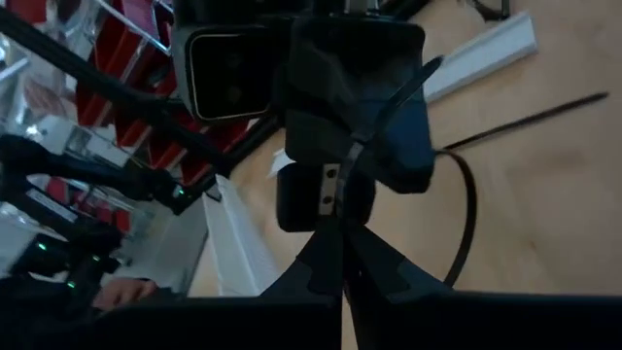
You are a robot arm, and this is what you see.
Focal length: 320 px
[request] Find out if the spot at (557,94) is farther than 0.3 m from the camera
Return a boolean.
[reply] False
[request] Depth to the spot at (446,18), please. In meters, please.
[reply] 0.39
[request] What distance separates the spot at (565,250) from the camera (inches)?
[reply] 7
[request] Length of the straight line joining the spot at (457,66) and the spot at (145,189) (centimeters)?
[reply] 80
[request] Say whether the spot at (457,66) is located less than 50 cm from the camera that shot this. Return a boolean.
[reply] True
